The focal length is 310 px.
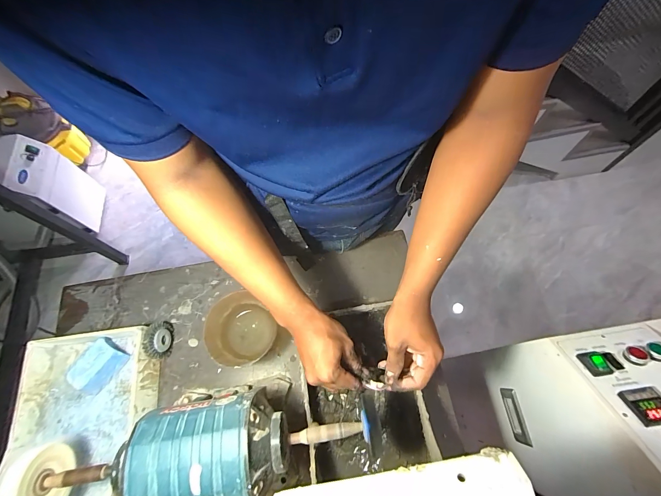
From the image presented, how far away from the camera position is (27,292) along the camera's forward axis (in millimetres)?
1280

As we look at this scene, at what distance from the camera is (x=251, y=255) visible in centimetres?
40.6

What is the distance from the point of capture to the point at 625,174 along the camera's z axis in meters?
1.498

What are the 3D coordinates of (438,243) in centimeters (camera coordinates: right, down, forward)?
(14.1, -0.5, 40.4)

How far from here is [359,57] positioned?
243mm

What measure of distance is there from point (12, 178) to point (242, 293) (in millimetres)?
1215

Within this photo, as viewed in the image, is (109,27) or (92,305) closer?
(109,27)

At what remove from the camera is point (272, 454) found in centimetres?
38.1

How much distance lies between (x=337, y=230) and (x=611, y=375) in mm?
474

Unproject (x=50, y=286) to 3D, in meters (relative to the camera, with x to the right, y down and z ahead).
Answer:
(-1.208, 0.167, 1.372)

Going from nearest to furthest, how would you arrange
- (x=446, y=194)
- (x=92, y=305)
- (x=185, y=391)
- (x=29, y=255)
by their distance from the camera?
(x=446, y=194) < (x=185, y=391) < (x=92, y=305) < (x=29, y=255)

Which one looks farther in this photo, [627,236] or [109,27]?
[627,236]

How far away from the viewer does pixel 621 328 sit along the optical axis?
1.697ft

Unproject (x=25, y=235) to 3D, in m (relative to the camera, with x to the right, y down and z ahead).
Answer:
(-1.232, -0.047, 1.298)

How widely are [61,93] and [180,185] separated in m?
0.124

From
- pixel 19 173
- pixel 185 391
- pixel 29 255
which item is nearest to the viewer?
pixel 185 391

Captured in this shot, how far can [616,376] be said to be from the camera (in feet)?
1.483

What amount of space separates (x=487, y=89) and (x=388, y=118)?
10.6 centimetres

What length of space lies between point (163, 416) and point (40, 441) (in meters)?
0.309

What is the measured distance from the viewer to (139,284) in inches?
24.88

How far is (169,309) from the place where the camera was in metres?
0.612

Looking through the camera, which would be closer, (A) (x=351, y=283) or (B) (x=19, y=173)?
(A) (x=351, y=283)

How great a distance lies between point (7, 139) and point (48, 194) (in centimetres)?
23.7
